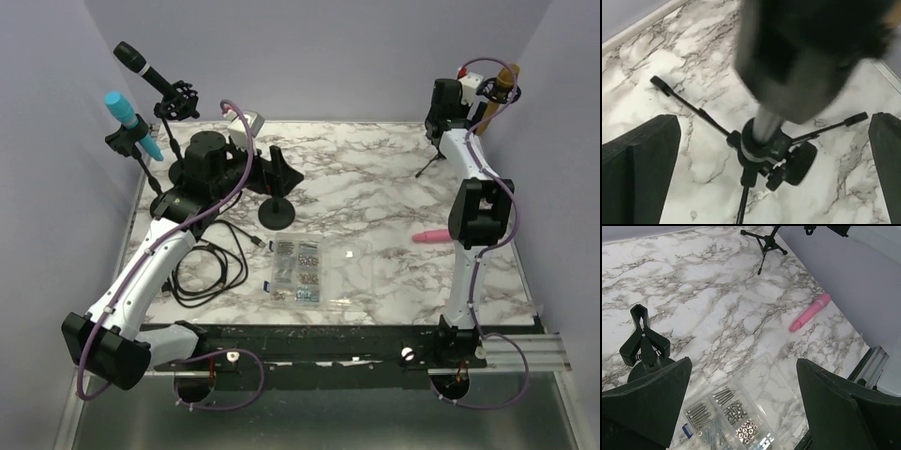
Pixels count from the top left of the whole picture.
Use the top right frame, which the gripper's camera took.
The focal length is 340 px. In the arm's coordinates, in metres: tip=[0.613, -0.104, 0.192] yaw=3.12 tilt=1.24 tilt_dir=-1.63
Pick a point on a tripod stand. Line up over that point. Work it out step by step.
Tripod stand: at (764, 150)
Spot straight below the gripper: (773, 123)
Error right in the picture: about -0.004 m
Error up in the picture: about -0.010 m
Picture right, in the arm's axes = (cos(yaw), sin(yaw)) = (cos(3.12), sin(3.12)) = (-1.000, 0.022)
Picture up, in the arm's axes = (-sin(yaw), cos(yaw)) = (-0.022, -1.000)
Move = error right * picture right + error up * picture up = -0.004 * (-1.000, 0.022) + (-0.010) * (-0.022, -1.000) = (0.004, 0.010) m
Goal = tip + move = (0.613, -0.104) + (0.004, 0.010) = (0.617, -0.094) m
Distance to move = sqrt(0.004^2 + 0.010^2) = 0.011 m
Already lined up (within 0.02 m)? 0.011 < 0.02, so yes
